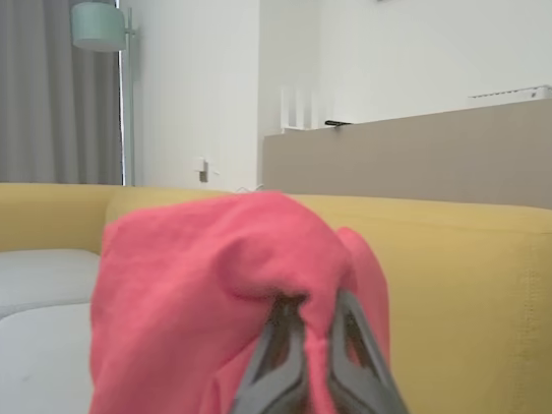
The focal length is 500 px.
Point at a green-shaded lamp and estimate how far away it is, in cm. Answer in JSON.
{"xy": [98, 23], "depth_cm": 267.9}
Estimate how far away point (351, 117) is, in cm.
183.7
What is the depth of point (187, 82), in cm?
235.0
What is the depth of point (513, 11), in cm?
128.1
